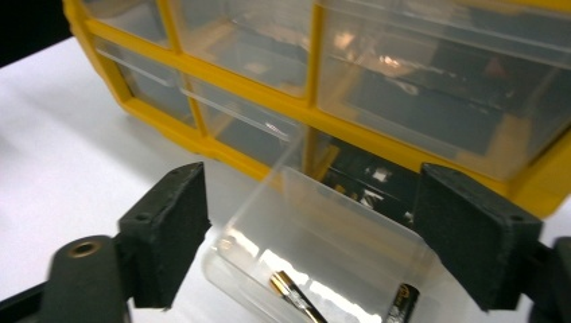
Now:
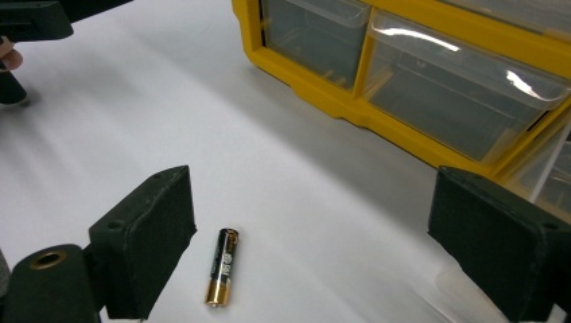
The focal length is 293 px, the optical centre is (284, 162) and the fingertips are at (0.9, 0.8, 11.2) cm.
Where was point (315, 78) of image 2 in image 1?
[174, 121]
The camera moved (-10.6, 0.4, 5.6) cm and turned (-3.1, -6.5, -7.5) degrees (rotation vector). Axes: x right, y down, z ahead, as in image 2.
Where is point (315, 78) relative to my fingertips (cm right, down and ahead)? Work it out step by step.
In image 1: (174, 121)
Lens distortion: small
Corrected for the turn = (174, 121) rotated by (3.1, 6.5, 7.5) degrees = (217, 95)
Disparity in x = 217 - 315 = -98 px
Pixels from centre = 217 - 284 = -67 px
Depth = (focal length · move right - pixels from centre · move ahead) / disparity = (293 · (-10.6) - (-67) · 5.6) / (-98) = (-3105.8 - (-375.2)) / (-98) = -2730.6 / (-98) = 27.9 cm
Right of the camera = (x - centre x) · depth / focal length = (315 - 284) · 27.9 / 293 = 3.0 cm
Down from the camera = (y - centre y) · depth / focal length = (78 - 162) · 27.9 / 293 = -8.0 cm
From the fingertips = (right, down, depth) - fingertips = (3.0, -8.0, 27.9) - (0.9, 0.8, 11.2) = (2.1, -8.8, 16.7) cm
Between the fingers? no
